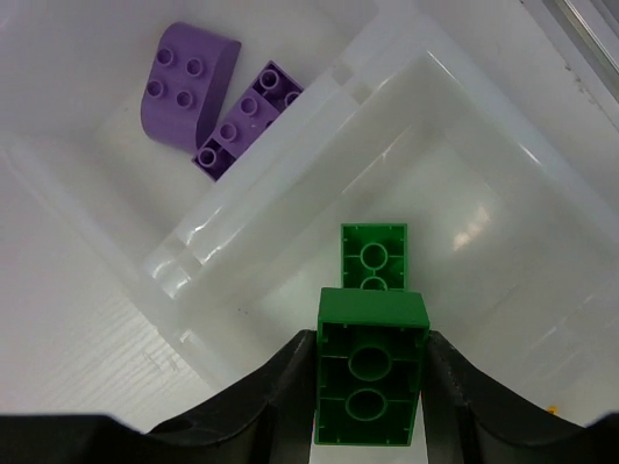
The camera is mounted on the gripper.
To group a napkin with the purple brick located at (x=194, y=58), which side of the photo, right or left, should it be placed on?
left
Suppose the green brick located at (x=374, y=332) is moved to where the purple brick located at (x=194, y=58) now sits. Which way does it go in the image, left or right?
left
